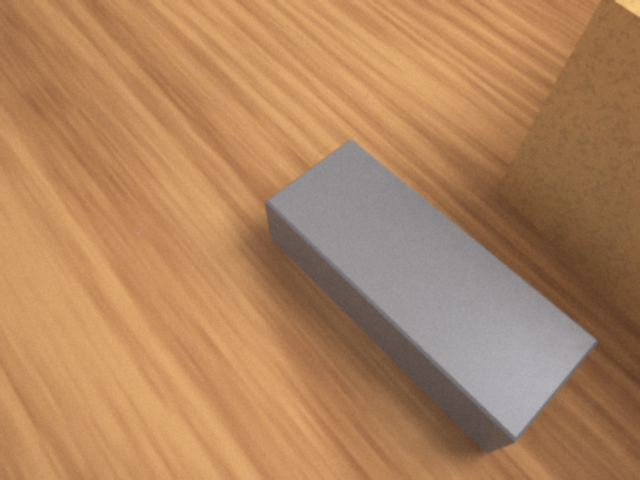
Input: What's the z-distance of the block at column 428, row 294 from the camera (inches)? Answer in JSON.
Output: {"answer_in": 8.4}
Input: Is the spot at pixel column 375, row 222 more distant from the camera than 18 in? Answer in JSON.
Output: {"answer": false}
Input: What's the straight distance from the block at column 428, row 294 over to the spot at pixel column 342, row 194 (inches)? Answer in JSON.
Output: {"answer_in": 2.4}
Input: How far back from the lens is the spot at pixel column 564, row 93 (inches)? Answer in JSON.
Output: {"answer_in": 8.4}
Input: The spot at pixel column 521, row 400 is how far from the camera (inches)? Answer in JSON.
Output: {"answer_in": 7.6}
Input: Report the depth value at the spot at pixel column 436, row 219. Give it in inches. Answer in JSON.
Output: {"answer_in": 9.1}
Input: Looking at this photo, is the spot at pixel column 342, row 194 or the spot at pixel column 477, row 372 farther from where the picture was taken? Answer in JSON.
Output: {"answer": "spot at pixel column 342, row 194"}
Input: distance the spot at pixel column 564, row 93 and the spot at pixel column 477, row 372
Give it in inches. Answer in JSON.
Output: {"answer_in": 4.8}
